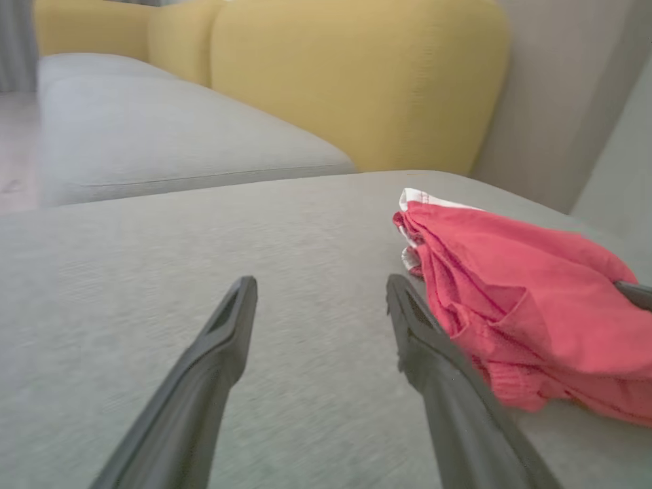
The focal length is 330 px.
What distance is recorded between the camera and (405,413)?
153mm

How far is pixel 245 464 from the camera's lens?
0.123 m

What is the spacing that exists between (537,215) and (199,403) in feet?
1.603

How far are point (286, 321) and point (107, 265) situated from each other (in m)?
0.124

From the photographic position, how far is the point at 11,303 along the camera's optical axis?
0.559 ft

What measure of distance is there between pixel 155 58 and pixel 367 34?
6.340 ft

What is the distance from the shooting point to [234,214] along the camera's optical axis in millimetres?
301

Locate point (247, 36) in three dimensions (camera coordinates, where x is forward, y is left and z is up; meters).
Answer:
(1.108, 0.258, 0.688)

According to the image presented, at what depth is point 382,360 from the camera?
0.579 feet

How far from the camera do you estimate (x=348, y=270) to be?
241mm

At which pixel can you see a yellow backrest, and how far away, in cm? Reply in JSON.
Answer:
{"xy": [360, 81], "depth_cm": 72.8}

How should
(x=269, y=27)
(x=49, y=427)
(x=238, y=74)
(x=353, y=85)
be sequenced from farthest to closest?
(x=238, y=74) → (x=269, y=27) → (x=353, y=85) → (x=49, y=427)

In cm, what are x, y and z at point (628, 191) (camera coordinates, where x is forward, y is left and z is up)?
(84.4, -77.9, 13.8)

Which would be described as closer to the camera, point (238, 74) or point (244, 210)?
point (244, 210)

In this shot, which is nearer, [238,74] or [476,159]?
[476,159]

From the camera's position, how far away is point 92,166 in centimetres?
47.2

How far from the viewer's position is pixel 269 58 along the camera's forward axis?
1.011 m

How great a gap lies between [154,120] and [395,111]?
1.542 feet
